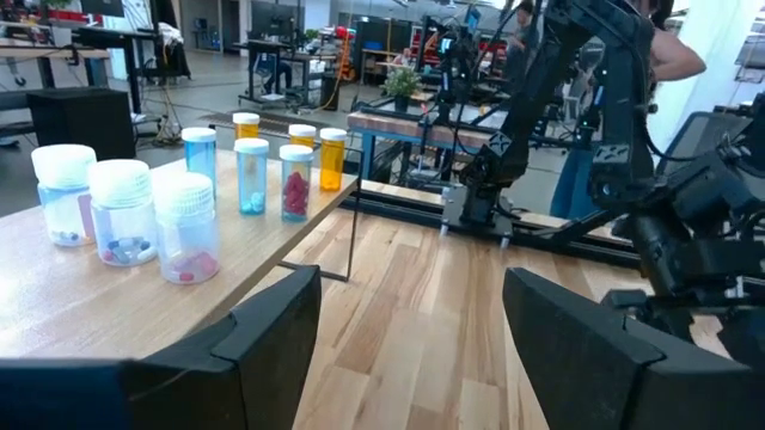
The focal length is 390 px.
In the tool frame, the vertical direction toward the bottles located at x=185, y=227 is down.
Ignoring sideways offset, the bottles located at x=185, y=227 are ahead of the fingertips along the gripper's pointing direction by 11.8 cm.
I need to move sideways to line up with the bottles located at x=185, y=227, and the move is 13.0 cm left.
